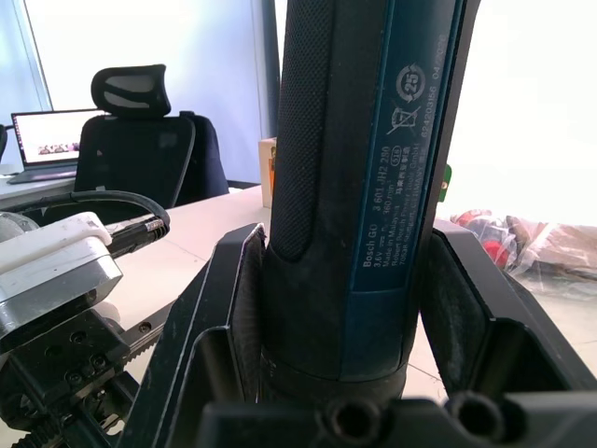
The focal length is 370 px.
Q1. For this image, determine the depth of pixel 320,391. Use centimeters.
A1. 8.2 centimeters.

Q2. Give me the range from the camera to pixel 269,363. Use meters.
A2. 0.088 meters.

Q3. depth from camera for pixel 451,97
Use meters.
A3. 0.067 meters.

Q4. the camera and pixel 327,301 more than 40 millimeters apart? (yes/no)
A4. Yes.

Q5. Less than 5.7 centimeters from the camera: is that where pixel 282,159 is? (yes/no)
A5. No.

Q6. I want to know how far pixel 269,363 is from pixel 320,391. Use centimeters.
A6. 1.4 centimeters.

